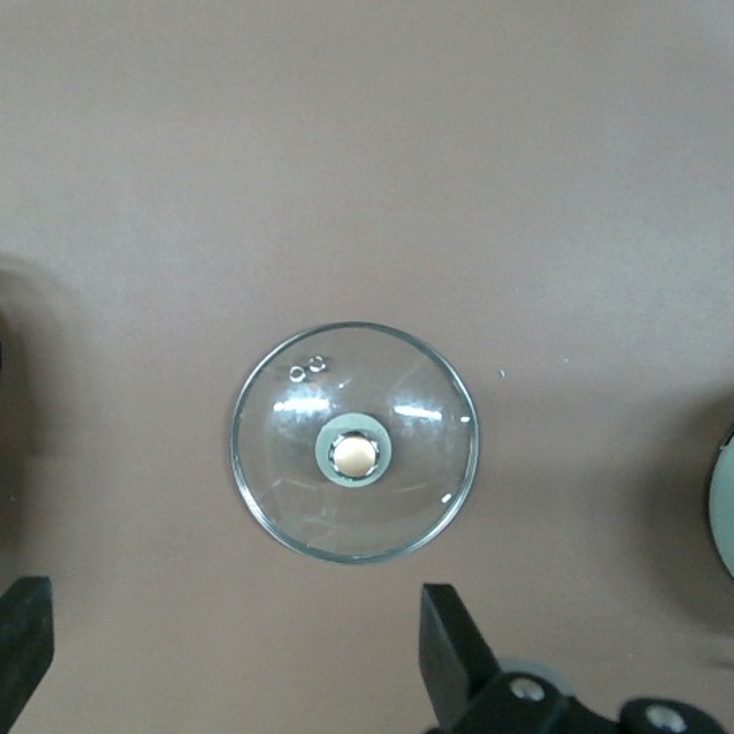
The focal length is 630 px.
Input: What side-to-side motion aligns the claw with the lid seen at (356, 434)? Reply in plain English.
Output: Approximately 85 millimeters right.
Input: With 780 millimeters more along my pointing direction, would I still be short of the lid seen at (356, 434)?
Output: no
